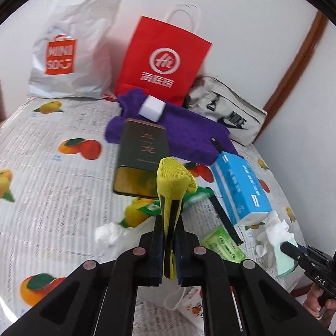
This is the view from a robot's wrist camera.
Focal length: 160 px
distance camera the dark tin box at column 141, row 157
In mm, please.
210 millimetres
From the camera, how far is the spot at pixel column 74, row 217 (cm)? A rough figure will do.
17 centimetres
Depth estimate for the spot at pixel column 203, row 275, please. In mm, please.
60 millimetres
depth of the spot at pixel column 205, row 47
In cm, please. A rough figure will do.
37 centimetres
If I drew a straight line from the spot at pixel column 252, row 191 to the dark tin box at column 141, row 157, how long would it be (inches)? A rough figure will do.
9 inches
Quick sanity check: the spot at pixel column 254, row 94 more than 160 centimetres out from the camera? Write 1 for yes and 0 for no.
0
